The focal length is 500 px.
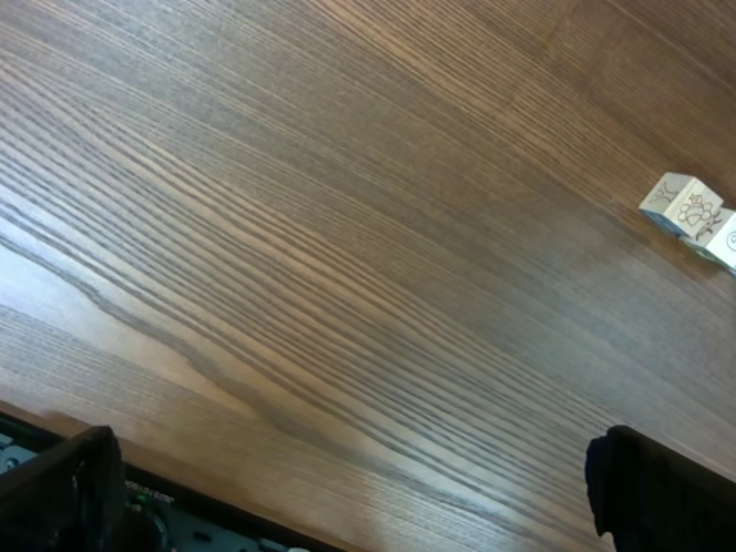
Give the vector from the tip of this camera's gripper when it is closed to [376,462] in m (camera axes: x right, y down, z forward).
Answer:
(0.008, 0.116, 0.304)

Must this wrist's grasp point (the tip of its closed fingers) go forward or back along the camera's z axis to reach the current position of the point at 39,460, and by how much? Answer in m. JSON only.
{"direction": "back", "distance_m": 0.019}

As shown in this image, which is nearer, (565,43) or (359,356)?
(565,43)

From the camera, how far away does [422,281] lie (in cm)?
35.6

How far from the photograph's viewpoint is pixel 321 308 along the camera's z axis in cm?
35.6

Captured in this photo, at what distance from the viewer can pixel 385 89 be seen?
31.6 centimetres

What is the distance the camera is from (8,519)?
66mm

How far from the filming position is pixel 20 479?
0.231 feet

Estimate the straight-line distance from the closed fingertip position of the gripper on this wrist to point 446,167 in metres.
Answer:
0.27

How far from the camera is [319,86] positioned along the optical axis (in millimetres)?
312

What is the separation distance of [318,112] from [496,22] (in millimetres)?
124

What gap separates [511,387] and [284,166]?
23.8 centimetres

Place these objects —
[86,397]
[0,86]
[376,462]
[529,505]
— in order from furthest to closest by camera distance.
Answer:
[529,505] > [376,462] > [86,397] > [0,86]

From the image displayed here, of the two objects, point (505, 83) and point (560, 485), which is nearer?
point (505, 83)

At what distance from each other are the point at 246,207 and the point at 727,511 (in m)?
0.30

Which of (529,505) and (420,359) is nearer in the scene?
(420,359)

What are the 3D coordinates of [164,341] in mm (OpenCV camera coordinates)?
(-145, 47, 353)

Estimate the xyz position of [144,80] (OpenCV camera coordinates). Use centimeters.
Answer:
(-13.7, -12.0, 30.2)

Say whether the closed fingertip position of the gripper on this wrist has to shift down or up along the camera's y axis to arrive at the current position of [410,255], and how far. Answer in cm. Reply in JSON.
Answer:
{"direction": "up", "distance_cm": 4.8}

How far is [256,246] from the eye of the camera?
33.9 centimetres

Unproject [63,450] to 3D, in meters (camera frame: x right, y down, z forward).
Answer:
(-0.049, 0.028, 0.080)

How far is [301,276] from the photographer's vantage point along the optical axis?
0.35 m

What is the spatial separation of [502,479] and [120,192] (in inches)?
14.39

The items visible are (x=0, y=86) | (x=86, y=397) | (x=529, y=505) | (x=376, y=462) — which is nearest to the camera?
(x=0, y=86)

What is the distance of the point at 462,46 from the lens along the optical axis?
12.28 inches

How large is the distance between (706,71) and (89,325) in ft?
1.49

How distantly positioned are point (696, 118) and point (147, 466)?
473 millimetres
